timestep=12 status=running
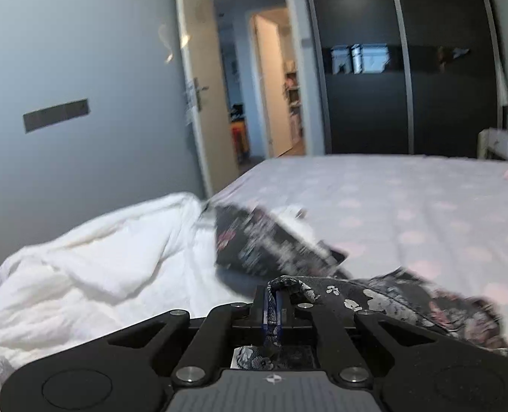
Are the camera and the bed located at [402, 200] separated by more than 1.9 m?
nope
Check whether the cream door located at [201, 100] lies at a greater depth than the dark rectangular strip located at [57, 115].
yep
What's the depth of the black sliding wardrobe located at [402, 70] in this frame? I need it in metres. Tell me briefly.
Depth: 1.86 m.
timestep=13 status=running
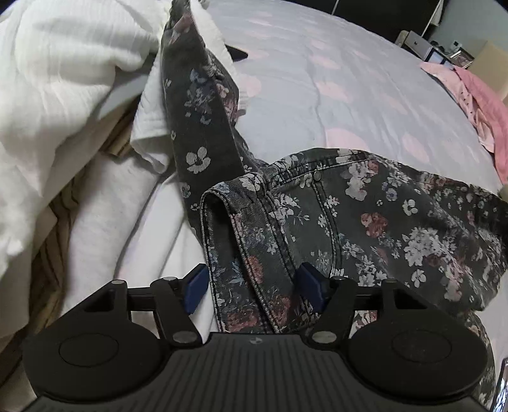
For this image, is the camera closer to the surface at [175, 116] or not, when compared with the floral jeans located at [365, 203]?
yep
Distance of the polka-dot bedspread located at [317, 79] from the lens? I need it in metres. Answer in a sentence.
It's 0.37 m away.
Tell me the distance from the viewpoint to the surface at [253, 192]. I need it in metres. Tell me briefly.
Somewhere near 0.15 m.
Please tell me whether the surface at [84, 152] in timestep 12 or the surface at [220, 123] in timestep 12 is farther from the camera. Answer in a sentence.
The surface at [220, 123] in timestep 12 is the farther one.
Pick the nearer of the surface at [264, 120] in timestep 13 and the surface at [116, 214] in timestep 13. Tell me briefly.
the surface at [116, 214] in timestep 13
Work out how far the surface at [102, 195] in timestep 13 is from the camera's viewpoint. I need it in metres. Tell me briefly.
Roughly 0.15 m.
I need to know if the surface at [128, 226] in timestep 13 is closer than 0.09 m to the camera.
nope
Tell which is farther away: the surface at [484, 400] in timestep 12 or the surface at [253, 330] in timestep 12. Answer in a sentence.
The surface at [253, 330] in timestep 12 is more distant.
